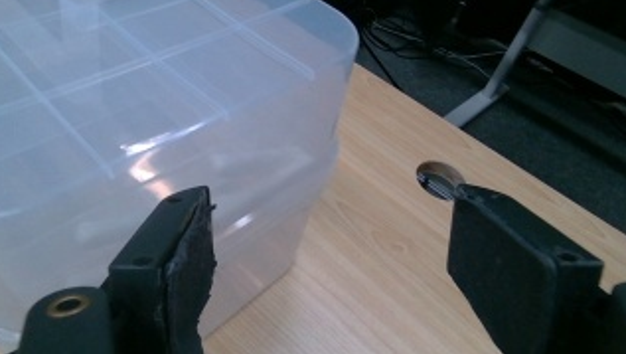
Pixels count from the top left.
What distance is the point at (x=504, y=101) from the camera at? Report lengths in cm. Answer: ~171.6 cm
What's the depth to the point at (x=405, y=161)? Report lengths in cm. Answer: ~41.7 cm
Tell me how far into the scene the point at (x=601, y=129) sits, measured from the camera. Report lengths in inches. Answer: ~67.0 in
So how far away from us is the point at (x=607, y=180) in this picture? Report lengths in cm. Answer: ~149.8 cm
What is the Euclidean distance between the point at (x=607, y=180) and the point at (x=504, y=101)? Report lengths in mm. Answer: ~454 mm
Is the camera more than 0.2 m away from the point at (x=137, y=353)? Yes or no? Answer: No
